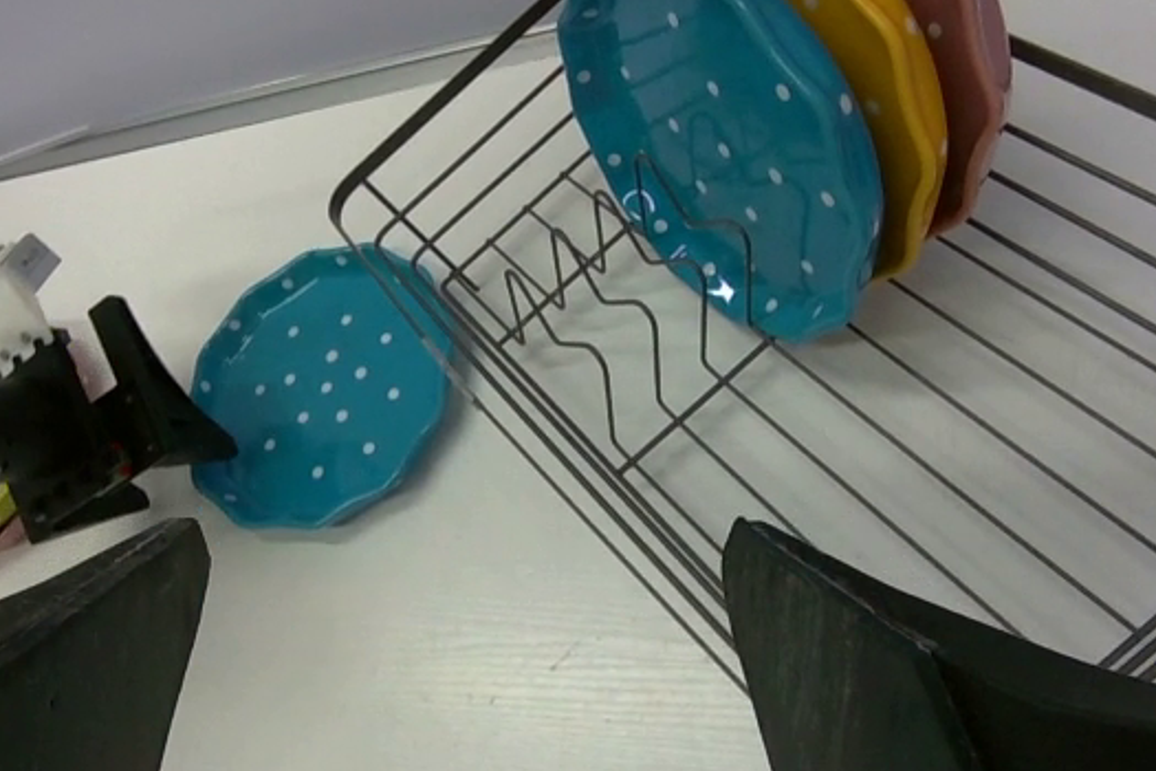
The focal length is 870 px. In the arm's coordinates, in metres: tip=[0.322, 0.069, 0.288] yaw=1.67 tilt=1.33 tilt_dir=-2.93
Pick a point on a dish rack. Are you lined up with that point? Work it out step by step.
Dish rack: pixel (967, 446)
Spot straight below the gripper: (727, 719)
Gap right in the picture ≈ 0.120 m
Gap up in the picture ≈ 0.111 m
Picture right, in the arm's axes = (cos(yaw), sin(yaw)) = (cos(1.67), sin(1.67)) = (-0.099, 0.995)
Picture up, in the arm's axes = (-sin(yaw), cos(yaw)) = (-0.995, -0.099)
Move = gap right × picture right + gap up × picture up = 0.120 × (-0.099, 0.995) + 0.111 × (-0.995, -0.099) = (-0.122, 0.108) m
Target = tip + move = (0.322, 0.069) + (-0.122, 0.108) = (0.200, 0.177) m
Length of the move = √((-0.122)² + 0.108²) = 0.163 m
Lined up (within 0.02 m)? 0.163 ≥ 0.02, so no
